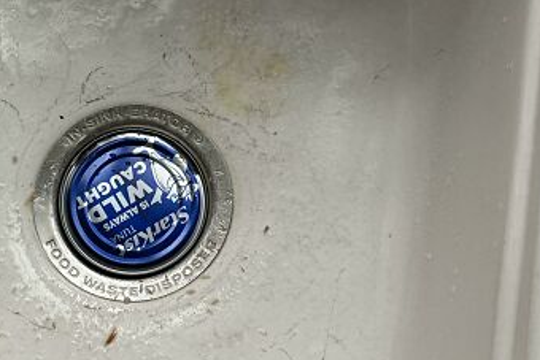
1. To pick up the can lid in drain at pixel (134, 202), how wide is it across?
76mm.
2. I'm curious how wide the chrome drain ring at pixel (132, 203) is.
105mm.
